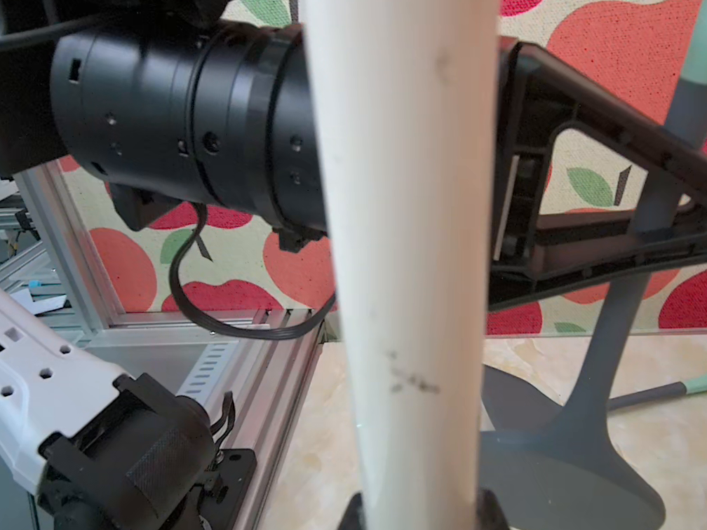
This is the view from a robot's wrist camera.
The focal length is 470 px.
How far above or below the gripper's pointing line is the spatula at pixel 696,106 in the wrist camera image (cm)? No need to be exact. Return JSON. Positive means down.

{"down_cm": -7}

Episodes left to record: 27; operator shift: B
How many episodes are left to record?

27 episodes

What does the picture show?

A pale pole crosses the view in front of black robot parts, with kitchen utensils on a counter and a fruit-patterned backdrop behind.

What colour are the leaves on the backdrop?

Green

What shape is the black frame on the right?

Roughly triangular

